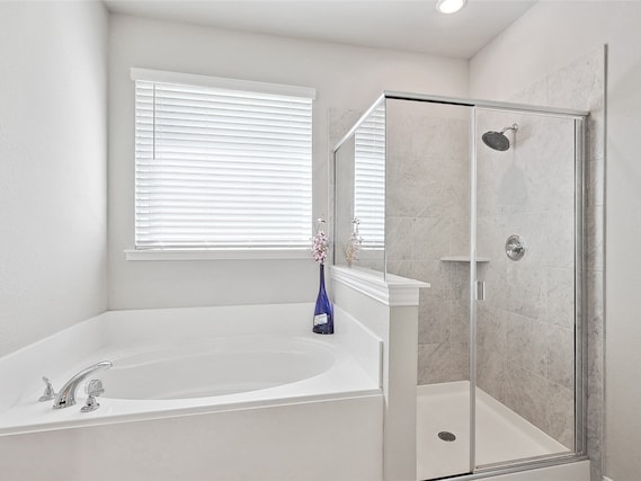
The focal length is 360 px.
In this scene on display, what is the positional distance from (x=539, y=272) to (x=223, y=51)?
7.24 feet

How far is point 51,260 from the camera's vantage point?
157 cm

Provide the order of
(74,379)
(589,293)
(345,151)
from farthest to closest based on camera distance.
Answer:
(345,151), (589,293), (74,379)

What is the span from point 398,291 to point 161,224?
4.92ft

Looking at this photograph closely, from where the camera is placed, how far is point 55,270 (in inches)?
63.1

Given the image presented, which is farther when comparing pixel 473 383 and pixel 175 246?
pixel 175 246

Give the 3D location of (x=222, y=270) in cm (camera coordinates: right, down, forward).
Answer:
(-61, 19, 227)

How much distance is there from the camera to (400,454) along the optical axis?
144 cm

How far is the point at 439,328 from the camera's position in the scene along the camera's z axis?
1994 mm

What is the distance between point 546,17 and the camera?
1915 mm

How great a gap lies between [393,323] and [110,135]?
1925 millimetres

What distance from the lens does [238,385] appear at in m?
2.07

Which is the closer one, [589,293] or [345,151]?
[589,293]

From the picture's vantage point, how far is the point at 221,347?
2.10 meters

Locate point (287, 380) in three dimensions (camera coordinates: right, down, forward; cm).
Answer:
(-19, 81, 209)

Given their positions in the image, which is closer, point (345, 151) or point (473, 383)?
point (473, 383)

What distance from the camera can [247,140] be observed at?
2.27m

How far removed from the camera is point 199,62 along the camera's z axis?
7.33 feet

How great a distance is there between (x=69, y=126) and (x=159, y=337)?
4.00ft

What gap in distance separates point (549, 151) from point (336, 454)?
1.67 metres

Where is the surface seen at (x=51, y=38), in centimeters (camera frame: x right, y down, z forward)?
(-114, -86, 156)

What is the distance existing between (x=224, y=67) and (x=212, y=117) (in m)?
0.33

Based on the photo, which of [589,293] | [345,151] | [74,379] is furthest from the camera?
[345,151]
